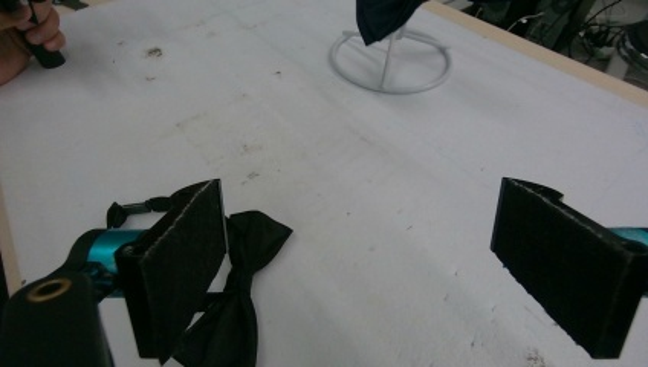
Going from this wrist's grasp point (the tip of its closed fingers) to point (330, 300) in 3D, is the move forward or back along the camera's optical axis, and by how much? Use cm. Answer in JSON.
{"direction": "forward", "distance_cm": 9.1}

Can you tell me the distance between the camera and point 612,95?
0.334 meters

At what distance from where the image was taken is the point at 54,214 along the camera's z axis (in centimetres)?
24.4

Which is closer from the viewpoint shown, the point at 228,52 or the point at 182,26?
the point at 228,52

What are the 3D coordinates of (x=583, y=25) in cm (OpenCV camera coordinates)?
(123.8, -75.2, 157.4)

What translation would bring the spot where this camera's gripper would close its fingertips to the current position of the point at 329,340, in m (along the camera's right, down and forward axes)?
(-0.006, 0.083, 0.077)

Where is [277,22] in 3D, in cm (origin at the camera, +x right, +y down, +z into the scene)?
(-6.0, -21.0, 43.3)

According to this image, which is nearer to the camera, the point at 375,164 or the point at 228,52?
the point at 375,164

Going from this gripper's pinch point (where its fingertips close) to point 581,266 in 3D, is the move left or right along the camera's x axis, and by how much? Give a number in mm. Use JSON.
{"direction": "right", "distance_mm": 45}

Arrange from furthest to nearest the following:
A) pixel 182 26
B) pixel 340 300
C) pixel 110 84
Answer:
pixel 182 26
pixel 110 84
pixel 340 300

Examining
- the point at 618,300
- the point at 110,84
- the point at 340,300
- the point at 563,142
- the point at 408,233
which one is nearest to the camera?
the point at 618,300

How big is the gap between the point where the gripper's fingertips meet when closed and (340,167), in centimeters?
16.2

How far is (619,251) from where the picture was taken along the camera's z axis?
0.061m

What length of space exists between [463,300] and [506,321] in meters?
0.026

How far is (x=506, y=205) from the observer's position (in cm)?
9.5

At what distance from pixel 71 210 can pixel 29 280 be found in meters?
0.055

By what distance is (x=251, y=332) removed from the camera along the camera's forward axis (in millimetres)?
183

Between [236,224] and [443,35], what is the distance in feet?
1.145

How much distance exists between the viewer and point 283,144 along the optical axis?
0.289 meters

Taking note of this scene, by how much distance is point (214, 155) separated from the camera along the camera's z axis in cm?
28.1

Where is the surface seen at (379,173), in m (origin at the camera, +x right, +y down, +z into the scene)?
(0.045, -0.008, 0.269)

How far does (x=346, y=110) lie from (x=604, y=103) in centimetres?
25.8

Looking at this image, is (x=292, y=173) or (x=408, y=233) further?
(x=292, y=173)

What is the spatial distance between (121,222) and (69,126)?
140 millimetres

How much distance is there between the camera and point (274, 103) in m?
0.325

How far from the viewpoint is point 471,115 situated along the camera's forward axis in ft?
1.037

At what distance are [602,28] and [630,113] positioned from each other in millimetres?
1847
